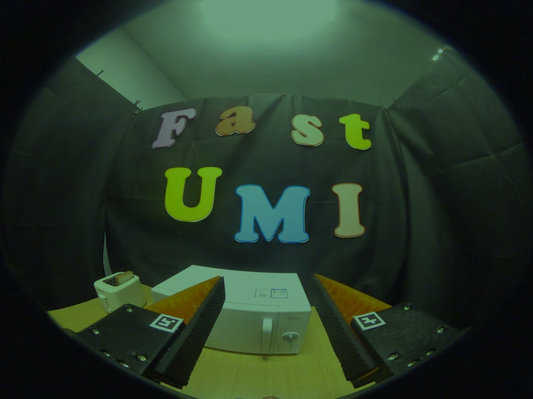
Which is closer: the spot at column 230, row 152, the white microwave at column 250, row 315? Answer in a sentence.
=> The white microwave at column 250, row 315 is closer.
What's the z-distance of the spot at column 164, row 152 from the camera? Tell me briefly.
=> 902 mm from the camera.
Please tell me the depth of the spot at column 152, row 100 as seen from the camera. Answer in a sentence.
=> The camera is 1504 mm from the spot at column 152, row 100.
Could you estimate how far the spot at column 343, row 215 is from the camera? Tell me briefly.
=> Estimated at 797 mm.
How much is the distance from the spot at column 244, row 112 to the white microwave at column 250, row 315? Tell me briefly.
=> About 1102 mm, straight-line.
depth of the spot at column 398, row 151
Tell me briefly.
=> Maybe 787 mm.
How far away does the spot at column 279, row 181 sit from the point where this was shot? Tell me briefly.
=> Close to 848 mm.
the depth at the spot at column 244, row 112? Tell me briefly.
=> About 959 mm.
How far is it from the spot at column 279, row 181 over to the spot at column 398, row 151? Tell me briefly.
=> Around 710 mm, point to point.
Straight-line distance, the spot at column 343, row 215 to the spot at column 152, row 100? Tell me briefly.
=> Roughly 2337 mm.
